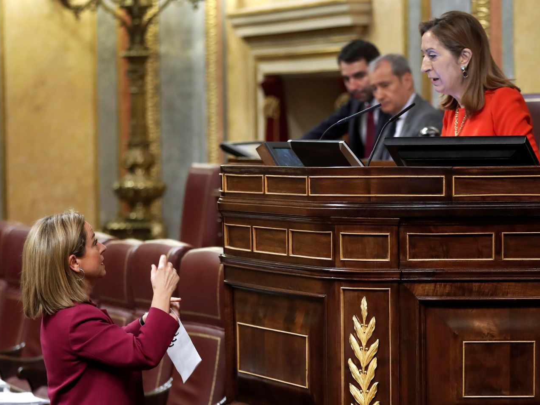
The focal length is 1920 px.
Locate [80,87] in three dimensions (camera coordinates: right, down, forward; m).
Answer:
(-1.53, -0.93, 15.52)

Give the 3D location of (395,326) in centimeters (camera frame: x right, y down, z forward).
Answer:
(31, 31, 482)

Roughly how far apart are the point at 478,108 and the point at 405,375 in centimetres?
102

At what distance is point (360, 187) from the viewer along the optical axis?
482 centimetres

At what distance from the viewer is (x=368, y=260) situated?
4813mm

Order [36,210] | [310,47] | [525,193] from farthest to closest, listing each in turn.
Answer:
[36,210]
[310,47]
[525,193]

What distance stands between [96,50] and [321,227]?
10804 mm

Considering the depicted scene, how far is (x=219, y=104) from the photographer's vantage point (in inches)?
577

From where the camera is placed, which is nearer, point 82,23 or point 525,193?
point 525,193

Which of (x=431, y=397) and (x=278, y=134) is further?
(x=278, y=134)

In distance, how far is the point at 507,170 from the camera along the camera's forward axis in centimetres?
476

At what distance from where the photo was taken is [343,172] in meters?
4.85

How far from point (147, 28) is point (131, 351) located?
9.82 m

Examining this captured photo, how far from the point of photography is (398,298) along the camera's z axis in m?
4.82

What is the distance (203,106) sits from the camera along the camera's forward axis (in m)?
15.0

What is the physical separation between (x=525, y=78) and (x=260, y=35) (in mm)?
4456

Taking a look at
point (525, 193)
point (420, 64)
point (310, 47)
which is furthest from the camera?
point (310, 47)

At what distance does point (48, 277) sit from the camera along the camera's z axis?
474 centimetres

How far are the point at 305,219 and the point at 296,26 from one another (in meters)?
7.99

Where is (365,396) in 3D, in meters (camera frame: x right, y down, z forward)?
(0.24, 0.49, 4.85)

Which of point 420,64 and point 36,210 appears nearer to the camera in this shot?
point 420,64

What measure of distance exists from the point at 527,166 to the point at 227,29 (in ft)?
32.2

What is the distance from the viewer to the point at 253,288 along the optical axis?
5.49 meters
